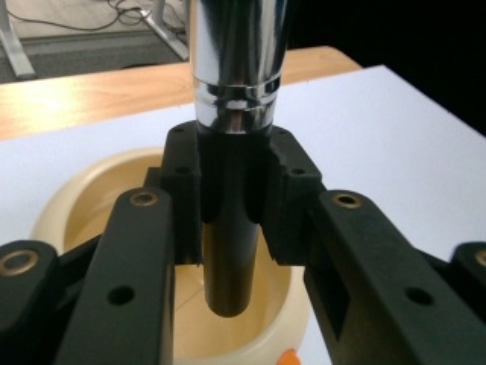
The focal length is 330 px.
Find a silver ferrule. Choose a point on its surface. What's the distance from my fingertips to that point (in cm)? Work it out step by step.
Where the fingertips would meet: at (222, 168), depth ≈ 10.8 cm
Silver ferrule: at (240, 29), depth ≈ 7.2 cm
Ahead = object depth - fingertip depth = 7.2 - 10.8 = -3.6 cm
Right of the fingertips ≈ 0.2 cm
Down from the fingertips ≈ -2.9 cm
Distance = sqrt(ahead^2 + right^2 + down^2) = sqrt((-3.6)^2 + 0.2^2 + (-2.9)^2) = 4.6 cm
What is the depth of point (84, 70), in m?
1.409
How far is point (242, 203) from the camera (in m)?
0.100
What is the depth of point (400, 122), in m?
0.425
